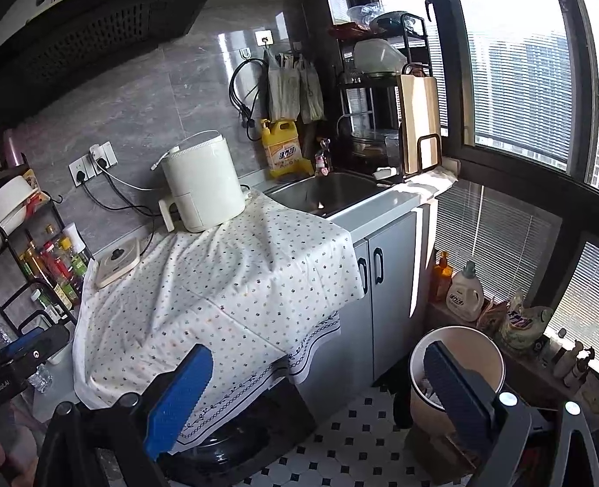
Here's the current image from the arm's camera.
line length the bin @ 480,364 to the surface at 295,193 (centimeters):
81
distance from camera to the bin @ 480,364 (centimeters):
51
deeper of the surface at 317,245 and the surface at 359,188:
surface at 359,188
camera-nearest of the surface at 285,364 and the surface at 295,193:
surface at 285,364
the surface at 285,364 to the surface at 336,315 straight line (centimeters):
18
the surface at 317,245 distance from the surface at 359,188 (centimeters):
40
